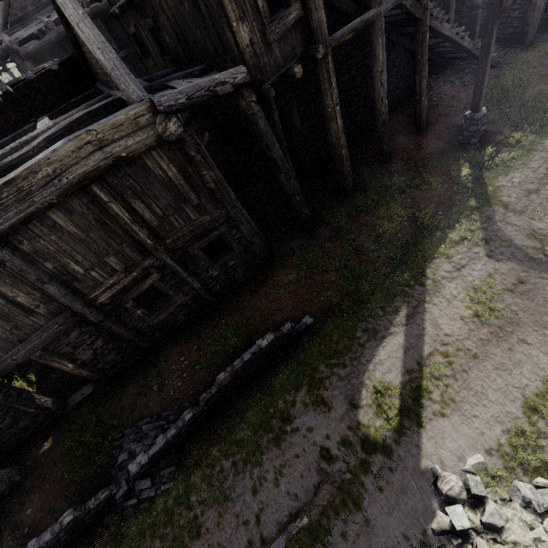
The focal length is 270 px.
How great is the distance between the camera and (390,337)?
6906mm

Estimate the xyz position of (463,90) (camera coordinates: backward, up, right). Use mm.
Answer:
(-13148, 8814, 9101)

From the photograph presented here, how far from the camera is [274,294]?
9188mm

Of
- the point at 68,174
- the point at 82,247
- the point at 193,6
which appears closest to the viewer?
the point at 68,174

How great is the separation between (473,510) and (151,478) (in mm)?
6546

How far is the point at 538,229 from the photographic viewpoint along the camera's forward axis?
760cm

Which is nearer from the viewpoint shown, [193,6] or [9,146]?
[193,6]

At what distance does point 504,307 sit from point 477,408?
2.64m

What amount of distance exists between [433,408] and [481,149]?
1009 cm

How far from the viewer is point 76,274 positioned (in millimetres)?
6836

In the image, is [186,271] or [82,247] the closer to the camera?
[82,247]

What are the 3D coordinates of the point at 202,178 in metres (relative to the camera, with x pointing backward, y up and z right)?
(-7.39, 2.57, -1.93)

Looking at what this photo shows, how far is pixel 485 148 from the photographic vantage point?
409 inches

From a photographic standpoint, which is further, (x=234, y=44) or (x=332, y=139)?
(x=332, y=139)

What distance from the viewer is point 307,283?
905 cm

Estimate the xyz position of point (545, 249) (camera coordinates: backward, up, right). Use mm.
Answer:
(-7191, 640, 7113)

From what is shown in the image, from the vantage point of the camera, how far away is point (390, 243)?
8922 millimetres

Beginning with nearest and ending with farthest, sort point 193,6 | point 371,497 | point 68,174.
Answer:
point 371,497
point 68,174
point 193,6

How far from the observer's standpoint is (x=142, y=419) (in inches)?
301

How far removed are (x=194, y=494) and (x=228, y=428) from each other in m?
1.42

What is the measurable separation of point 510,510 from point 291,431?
3900 millimetres

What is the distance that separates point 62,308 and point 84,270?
3.95ft

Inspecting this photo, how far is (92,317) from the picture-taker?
7.42m
